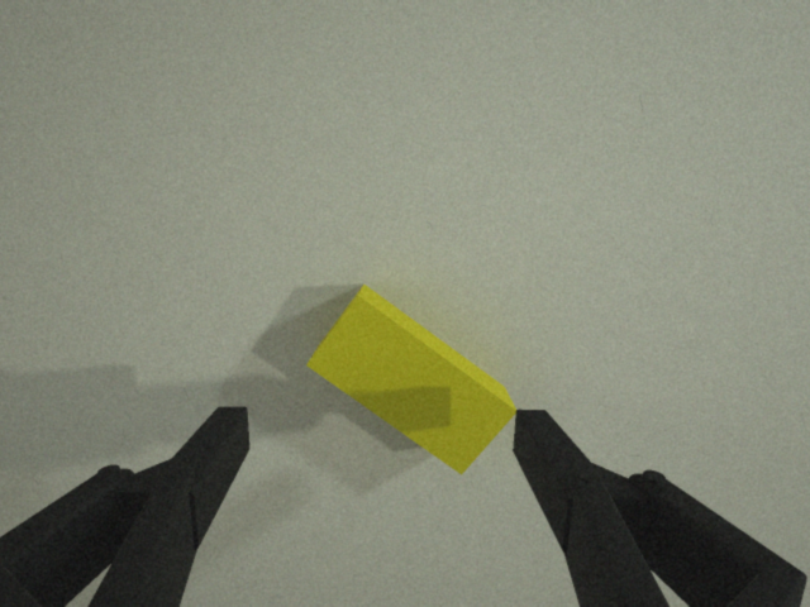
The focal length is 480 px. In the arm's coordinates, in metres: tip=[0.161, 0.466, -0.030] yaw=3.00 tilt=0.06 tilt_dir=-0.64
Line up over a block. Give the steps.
Block: pixel (413, 380)
Spot straight below the gripper: (385, 395)
Offset right in the image ~ 0.010 m
Offset up in the image ~ 0.007 m
Image right, in the arm's axes = (cos(yaw), sin(yaw)) = (cos(3.00), sin(3.00)) = (-0.990, 0.141)
Image up, in the arm's axes = (-sin(yaw), cos(yaw)) = (-0.141, -0.990)
Move = offset right * image right + offset up * image up = 0.010 * (-0.990, 0.141) + 0.007 * (-0.141, -0.990) = (-0.011, -0.006) m
New position = tip + move = (0.161, 0.466) + (-0.011, -0.006) = (0.150, 0.460) m
Distance to move = sqrt((-0.011)**2 + (-0.006)**2) = 0.013 m
Lined up already (within 0.02 m)? 0.013 < 0.02, so yes
